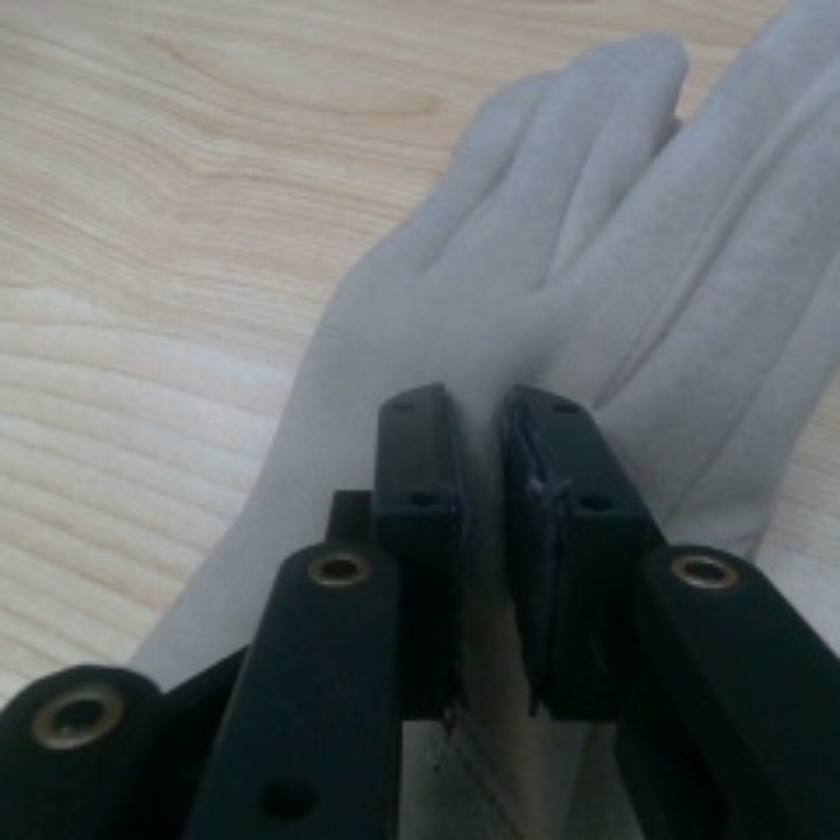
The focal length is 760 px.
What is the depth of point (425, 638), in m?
0.076
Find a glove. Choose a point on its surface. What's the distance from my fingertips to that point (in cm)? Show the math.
Where the fingertips would meet: pixel (461, 463), depth ≈ 11.2 cm
Glove: pixel (635, 264), depth ≈ 9.9 cm
Forward = object depth - fingertip depth = 9.9 - 11.2 = -1.3 cm
Right of the fingertips ≈ 2.2 cm
Down from the fingertips ≈ -2.7 cm
Straight-line distance = √(forward² + right² + down²) = √((-1.3)² + 2.2² + (-2.7)²) = 3.7 cm
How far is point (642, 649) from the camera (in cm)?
6.9
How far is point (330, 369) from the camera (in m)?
0.107
